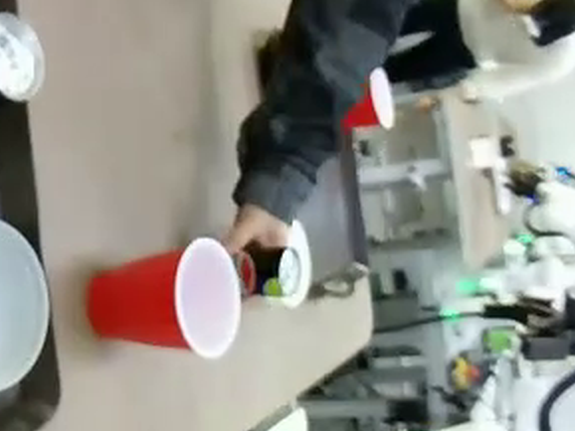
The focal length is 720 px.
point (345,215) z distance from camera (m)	1.210
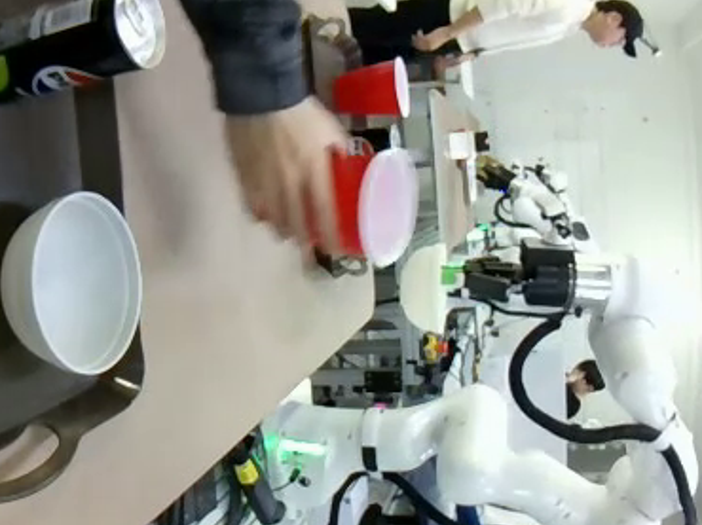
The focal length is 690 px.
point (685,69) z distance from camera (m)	4.893
